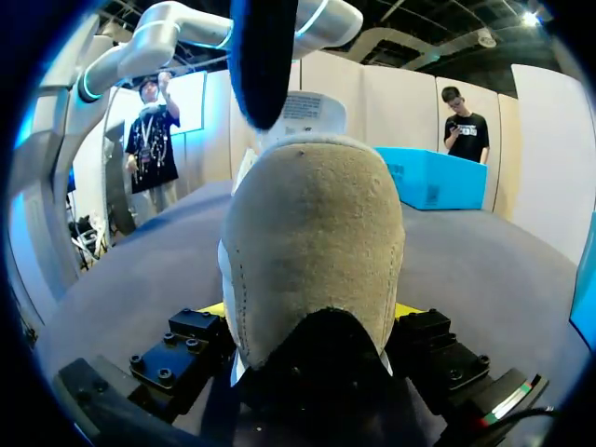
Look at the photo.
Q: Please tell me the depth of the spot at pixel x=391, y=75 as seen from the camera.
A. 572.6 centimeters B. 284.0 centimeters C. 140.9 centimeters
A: C.
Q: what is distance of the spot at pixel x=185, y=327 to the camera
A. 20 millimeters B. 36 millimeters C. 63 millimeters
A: C.
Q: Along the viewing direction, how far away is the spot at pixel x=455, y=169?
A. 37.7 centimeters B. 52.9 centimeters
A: A.
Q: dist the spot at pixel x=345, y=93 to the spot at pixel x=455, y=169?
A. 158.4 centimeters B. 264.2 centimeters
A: A.
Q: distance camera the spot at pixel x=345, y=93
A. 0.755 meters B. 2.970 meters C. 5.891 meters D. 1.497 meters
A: D.
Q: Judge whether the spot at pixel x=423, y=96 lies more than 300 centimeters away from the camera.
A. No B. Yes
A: A.
